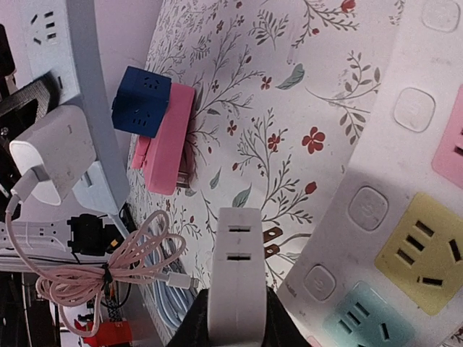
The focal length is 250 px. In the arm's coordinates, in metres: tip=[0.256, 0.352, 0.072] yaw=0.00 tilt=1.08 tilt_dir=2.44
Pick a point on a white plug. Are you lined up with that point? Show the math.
White plug: at (237, 253)
Going straight down, the gripper lands at: (293, 281)
Gap right in the image ≈ 0.014 m (measured parallel to the ground, though from here the point appears left of the landing spot)
Gap up in the image ≈ 0.023 m
Image right, in the arm's axes = (cos(yaw), sin(yaw)) = (cos(0.00), sin(0.00)) = (1.000, 0.000)
Image up, in the arm's axes = (-sin(yaw), cos(yaw)) = (0.000, 1.000)
Move = gap right × image right + gap up × image up = 0.014 × (1.000, 0.000) + 0.023 × (0.000, 1.000) = (0.014, 0.023) m
Goal = tip + move = (0.256, 0.352) + (0.014, 0.023) = (0.270, 0.375) m
Length of the move = √(0.014² + 0.023²) = 0.027 m
Lined up (within 0.02 m)? 0.027 ≥ 0.02, so no
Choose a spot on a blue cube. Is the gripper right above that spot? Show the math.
Blue cube: at (141, 101)
Going straight down, the gripper lands at: (293, 281)
Gap right in the image ≈ -0.168 m
Gap up in the image ≈ 0.157 m
Image right, in the arm's axes = (cos(yaw), sin(yaw)) = (cos(0.00), sin(0.00)) = (1.000, 0.000)
Image up, in the arm's axes = (-sin(yaw), cos(yaw)) = (0.000, 1.000)
Move = gap right × image right + gap up × image up = -0.168 × (1.000, 0.000) + 0.157 × (0.000, 1.000) = (-0.168, 0.157) m
Goal = tip + move = (0.256, 0.352) + (-0.168, 0.157) = (0.088, 0.509) m
Length of the move = √((-0.168)² + 0.157²) = 0.230 m
Lined up (within 0.02 m)? 0.230 ≥ 0.02, so no
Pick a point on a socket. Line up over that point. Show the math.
Socket: at (376, 130)
Going straight down, the gripper lands at: (293, 281)
Gap right in the image ≈ 0.048 m
Gap up in the image ≈ 0.065 m
Image right, in the arm's axes = (cos(yaw), sin(yaw)) = (cos(0.00), sin(0.00)) = (1.000, 0.000)
Image up, in the arm's axes = (-sin(yaw), cos(yaw)) = (0.000, 1.000)
Move = gap right × image right + gap up × image up = 0.048 × (1.000, 0.000) + 0.065 × (0.000, 1.000) = (0.048, 0.065) m
Goal = tip + move = (0.256, 0.352) + (0.048, 0.065) = (0.304, 0.417) m
Length of the move = √(0.048² + 0.065²) = 0.081 m
Lined up before moving (within 0.02 m)? 0.081 ≥ 0.02, so no
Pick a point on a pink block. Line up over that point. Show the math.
Pink block: at (170, 137)
Going straight down, the gripper lands at: (293, 281)
Gap right in the image ≈ -0.169 m
Gap up in the image ≈ 0.121 m
Image right, in the arm's axes = (cos(yaw), sin(yaw)) = (cos(0.00), sin(0.00)) = (1.000, 0.000)
Image up, in the arm's axes = (-sin(yaw), cos(yaw)) = (0.000, 1.000)
Move = gap right × image right + gap up × image up = -0.169 × (1.000, 0.000) + 0.121 × (0.000, 1.000) = (-0.169, 0.121) m
Goal = tip + move = (0.256, 0.352) + (-0.169, 0.121) = (0.087, 0.473) m
Length of the move = √((-0.169)² + 0.121²) = 0.208 m
Lined up before moving (within 0.02 m)? 0.208 ≥ 0.02, so no
